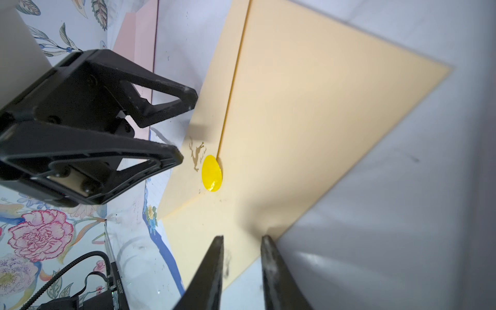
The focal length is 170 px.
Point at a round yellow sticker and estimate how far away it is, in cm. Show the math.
Position in the image: (212, 173)
Edges: (212, 155), (212, 191)
Apparent size = 191 − 155 = 36 px
Physical size ≈ 2.6 cm
Distance from the camera = focal length × physical size ÷ apparent size = 170 × 2.6 ÷ 36 = 12.3 cm
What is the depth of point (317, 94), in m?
0.07
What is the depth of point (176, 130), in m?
0.18
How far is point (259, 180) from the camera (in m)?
0.10
